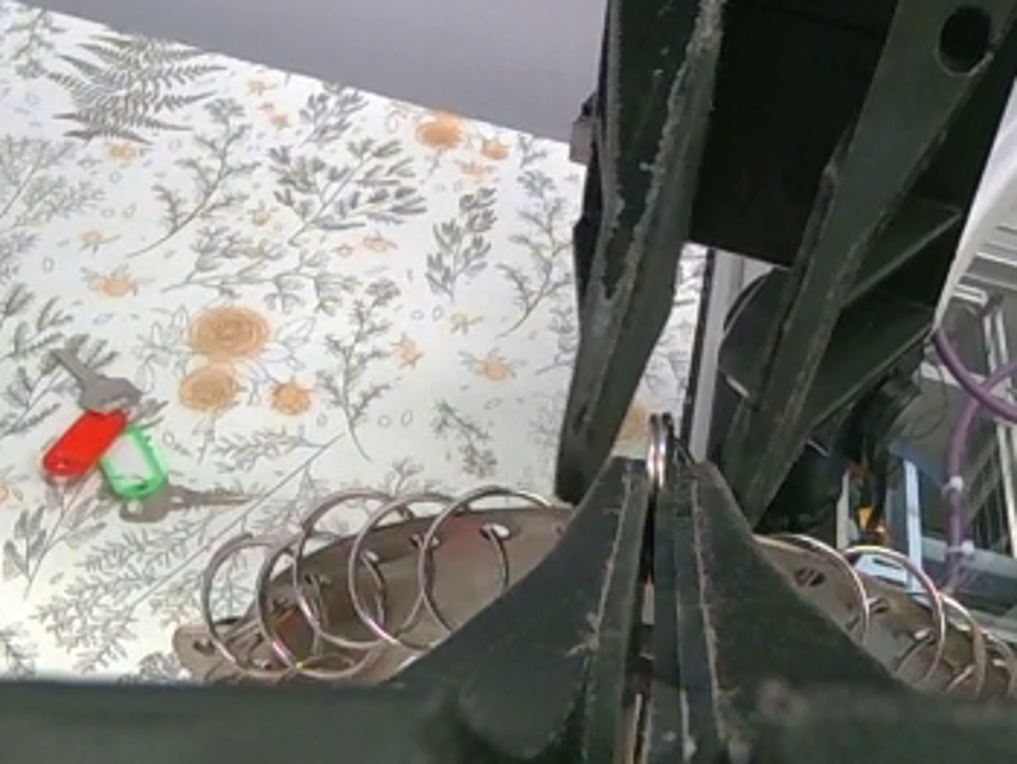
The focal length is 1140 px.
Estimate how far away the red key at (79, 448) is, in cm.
50.1
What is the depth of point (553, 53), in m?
0.783
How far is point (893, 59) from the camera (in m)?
0.167
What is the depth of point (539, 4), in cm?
76.2
